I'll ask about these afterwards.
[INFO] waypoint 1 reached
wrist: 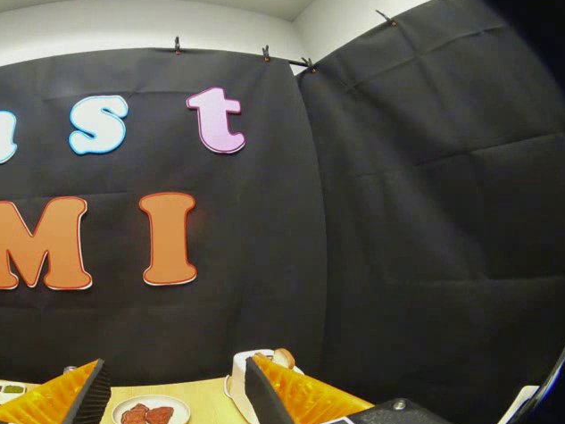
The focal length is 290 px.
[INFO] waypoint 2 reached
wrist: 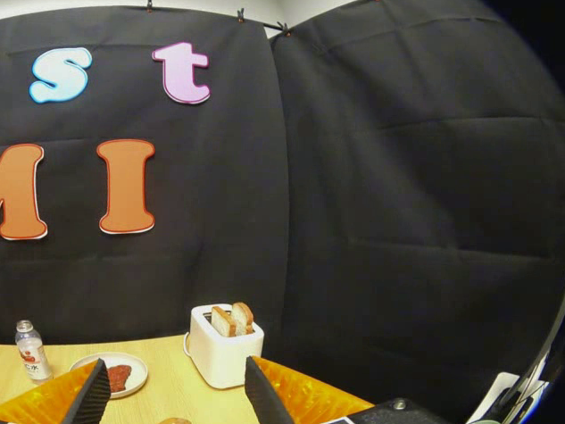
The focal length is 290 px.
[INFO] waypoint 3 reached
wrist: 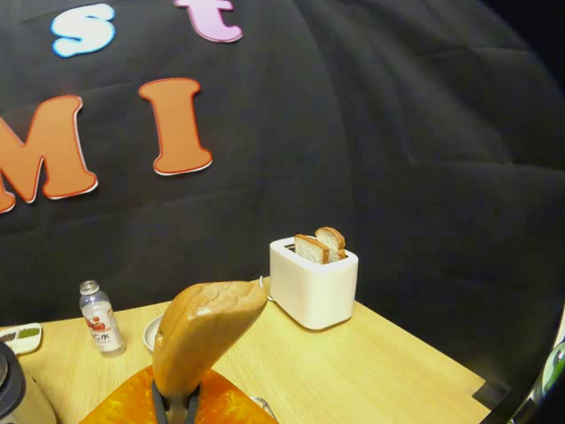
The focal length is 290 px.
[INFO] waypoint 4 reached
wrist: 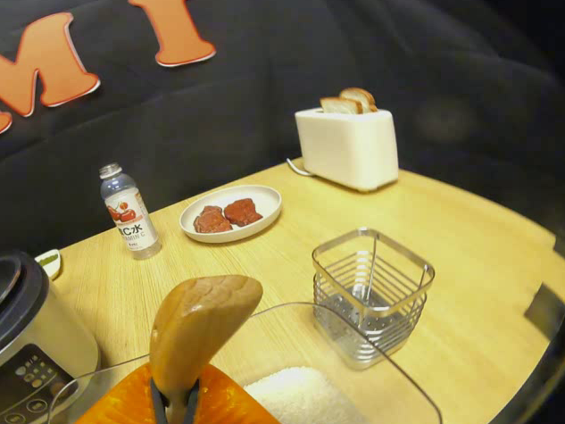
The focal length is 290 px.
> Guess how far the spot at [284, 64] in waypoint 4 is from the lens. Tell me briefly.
Depth: 740 mm.
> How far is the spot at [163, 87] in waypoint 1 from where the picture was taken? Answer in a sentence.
The depth is 837 mm.
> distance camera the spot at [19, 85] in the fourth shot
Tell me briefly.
Close to 393 mm.
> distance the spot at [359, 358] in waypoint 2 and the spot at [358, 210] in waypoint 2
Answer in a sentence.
It comes to 498 mm.
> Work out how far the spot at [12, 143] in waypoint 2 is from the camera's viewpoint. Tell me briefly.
Depth: 498 mm.
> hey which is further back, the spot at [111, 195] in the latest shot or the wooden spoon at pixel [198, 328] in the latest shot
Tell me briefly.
the spot at [111, 195] in the latest shot
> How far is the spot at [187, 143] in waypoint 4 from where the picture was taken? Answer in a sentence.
The camera is 683 mm from the spot at [187, 143] in waypoint 4.
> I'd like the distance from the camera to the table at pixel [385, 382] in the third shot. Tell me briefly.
Approximately 368 mm.
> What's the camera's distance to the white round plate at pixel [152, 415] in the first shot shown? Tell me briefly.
476 mm from the camera.
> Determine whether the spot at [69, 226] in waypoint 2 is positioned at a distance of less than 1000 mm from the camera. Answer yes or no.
Yes
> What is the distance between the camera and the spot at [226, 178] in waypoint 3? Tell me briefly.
774 mm from the camera.
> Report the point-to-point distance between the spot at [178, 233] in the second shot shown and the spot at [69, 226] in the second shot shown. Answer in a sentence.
My estimate is 321 mm.
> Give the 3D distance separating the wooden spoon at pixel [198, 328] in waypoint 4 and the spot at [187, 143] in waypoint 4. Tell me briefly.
680 mm or so.
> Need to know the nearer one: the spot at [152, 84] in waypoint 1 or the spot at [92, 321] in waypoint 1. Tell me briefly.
The spot at [92, 321] in waypoint 1, I think.
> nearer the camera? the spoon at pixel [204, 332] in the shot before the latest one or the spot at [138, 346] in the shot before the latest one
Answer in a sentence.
The closer one is the spoon at pixel [204, 332] in the shot before the latest one.
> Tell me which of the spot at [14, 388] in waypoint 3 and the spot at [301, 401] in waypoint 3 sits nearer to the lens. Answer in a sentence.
The closer one is the spot at [14, 388] in waypoint 3.
